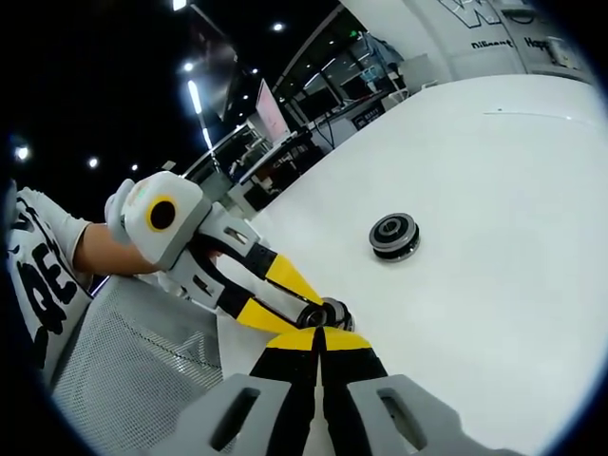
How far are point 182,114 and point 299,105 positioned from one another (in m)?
2.447

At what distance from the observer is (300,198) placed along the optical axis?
0.425 meters

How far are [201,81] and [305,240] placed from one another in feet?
3.133

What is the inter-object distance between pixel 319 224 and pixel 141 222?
222 millimetres

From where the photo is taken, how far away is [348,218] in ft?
0.807

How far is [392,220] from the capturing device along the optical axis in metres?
0.159

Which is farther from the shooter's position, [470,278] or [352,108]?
[352,108]

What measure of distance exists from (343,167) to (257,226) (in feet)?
0.777

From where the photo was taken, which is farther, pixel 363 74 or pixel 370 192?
pixel 363 74

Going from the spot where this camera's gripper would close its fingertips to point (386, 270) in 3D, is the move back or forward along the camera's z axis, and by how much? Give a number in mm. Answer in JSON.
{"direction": "forward", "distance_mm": 27}

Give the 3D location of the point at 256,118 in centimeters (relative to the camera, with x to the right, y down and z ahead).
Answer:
(-149.1, -299.4, 448.3)

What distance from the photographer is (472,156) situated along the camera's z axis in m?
0.175

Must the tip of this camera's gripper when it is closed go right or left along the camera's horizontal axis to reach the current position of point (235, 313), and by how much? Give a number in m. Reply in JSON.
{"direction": "left", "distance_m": 0.061}

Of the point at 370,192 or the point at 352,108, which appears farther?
the point at 352,108

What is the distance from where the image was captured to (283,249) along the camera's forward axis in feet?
0.954

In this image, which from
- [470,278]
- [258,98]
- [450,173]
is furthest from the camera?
[258,98]

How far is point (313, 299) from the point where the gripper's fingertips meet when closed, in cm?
1.9

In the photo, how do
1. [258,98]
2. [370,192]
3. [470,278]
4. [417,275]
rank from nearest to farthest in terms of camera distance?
[470,278]
[417,275]
[370,192]
[258,98]

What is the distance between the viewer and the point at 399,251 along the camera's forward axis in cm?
14.4

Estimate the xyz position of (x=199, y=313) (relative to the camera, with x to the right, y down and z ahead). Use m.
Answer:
(-0.187, 0.132, 0.275)

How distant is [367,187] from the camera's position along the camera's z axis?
279 millimetres

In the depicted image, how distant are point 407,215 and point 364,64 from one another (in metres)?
3.898

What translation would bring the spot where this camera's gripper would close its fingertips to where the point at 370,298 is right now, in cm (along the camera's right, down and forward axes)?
(3.9, -1.3, 1.5)

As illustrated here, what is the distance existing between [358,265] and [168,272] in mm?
164

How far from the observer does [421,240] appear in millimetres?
150

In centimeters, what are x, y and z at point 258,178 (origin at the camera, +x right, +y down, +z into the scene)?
(-109.4, -110.7, 384.7)

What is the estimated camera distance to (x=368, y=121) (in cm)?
188.1
